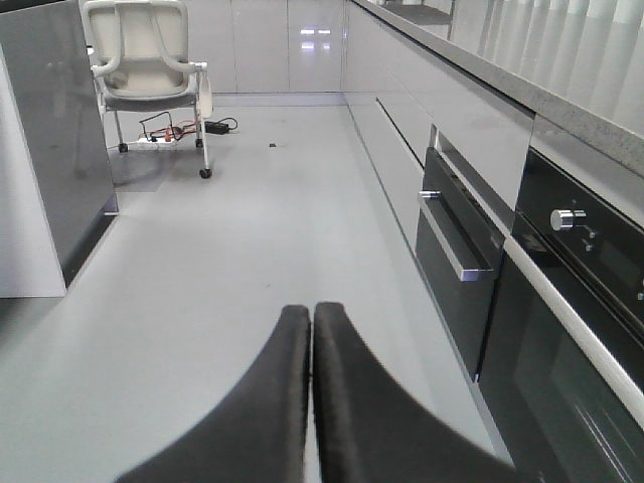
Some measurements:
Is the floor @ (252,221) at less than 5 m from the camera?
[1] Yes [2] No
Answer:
1
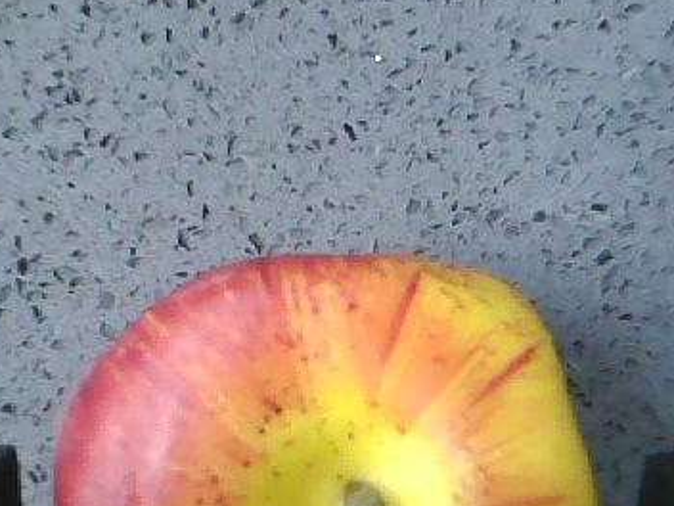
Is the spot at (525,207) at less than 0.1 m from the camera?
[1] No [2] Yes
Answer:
1
